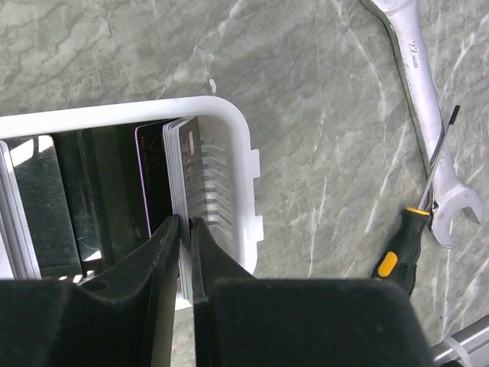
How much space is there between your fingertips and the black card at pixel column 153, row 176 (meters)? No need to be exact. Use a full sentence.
The gap between the jaw tips and the black card at pixel column 153, row 176 is about 0.04 m.

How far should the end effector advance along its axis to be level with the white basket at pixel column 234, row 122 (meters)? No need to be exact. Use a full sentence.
Ignoring sideways offset, the white basket at pixel column 234, row 122 is ahead of the fingertips along the approach axis by 0.04 m.

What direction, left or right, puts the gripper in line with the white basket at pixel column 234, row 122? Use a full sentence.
In the photo, the white basket at pixel column 234, row 122 is found to the right of the gripper.

